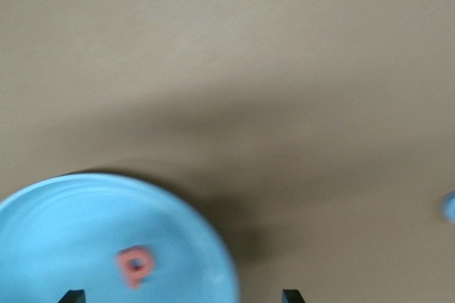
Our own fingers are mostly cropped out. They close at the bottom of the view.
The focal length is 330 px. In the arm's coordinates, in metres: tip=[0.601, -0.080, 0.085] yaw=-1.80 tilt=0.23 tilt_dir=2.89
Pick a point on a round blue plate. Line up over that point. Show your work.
Round blue plate: pixel (33, 245)
Spot straight below the gripper: (191, 225)
Offset right in the picture: about -0.124 m
Offset up in the picture: about -0.021 m
Picture right, in the arm's axes = (cos(yaw), sin(yaw)) = (cos(-1.80), sin(-1.80)) = (-0.227, -0.974)
Picture up, in the arm's axes = (-sin(yaw), cos(yaw)) = (0.974, -0.227)
Move = offset right * picture right + offset up * picture up = -0.124 * (-0.227, -0.974) + (-0.021) * (0.974, -0.227) = (0.008, 0.126) m
Target = tip + move = (0.601, -0.080) + (0.008, 0.126) = (0.609, 0.046) m
Distance to move = sqrt(0.008^2 + 0.126^2) = 0.126 m
Lined up before moving (within 0.02 m)? 0.126 >= 0.02, so no
